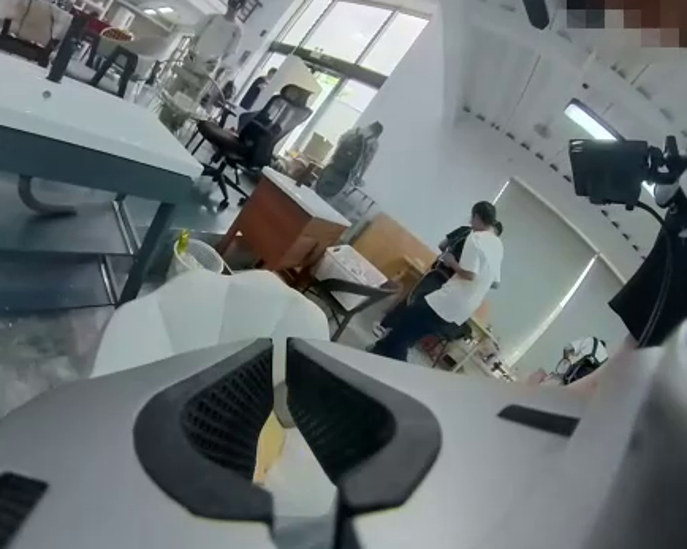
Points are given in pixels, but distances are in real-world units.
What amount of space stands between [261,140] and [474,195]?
10.241 ft

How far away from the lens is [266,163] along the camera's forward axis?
169.3 cm

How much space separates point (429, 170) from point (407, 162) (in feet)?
1.17

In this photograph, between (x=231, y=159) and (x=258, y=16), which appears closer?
(x=231, y=159)

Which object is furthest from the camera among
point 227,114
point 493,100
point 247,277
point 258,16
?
point 258,16

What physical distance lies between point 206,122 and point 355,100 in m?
3.59

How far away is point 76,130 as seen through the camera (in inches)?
7.13

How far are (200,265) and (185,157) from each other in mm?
765

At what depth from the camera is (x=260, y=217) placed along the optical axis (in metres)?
1.19

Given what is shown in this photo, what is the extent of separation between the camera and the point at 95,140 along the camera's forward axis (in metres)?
0.22

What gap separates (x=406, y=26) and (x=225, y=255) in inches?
224.55

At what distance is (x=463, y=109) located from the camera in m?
3.15

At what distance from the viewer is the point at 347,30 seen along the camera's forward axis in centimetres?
367.2

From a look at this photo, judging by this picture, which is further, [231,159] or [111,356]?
[231,159]

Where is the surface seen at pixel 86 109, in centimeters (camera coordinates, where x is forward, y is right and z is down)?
(22.4, -49.5, -30.5)

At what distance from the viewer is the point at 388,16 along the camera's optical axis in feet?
11.12

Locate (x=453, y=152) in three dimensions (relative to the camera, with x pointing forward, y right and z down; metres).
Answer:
(3.320, 1.748, -1.743)

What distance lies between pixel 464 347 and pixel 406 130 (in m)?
3.33

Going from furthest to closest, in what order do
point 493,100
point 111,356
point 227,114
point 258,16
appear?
1. point 258,16
2. point 493,100
3. point 227,114
4. point 111,356

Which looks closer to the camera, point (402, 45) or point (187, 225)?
point (187, 225)

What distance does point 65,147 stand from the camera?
182 mm

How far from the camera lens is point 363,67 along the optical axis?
3.72 m

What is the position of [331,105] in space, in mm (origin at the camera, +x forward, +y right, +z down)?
(4017, -94, -3306)
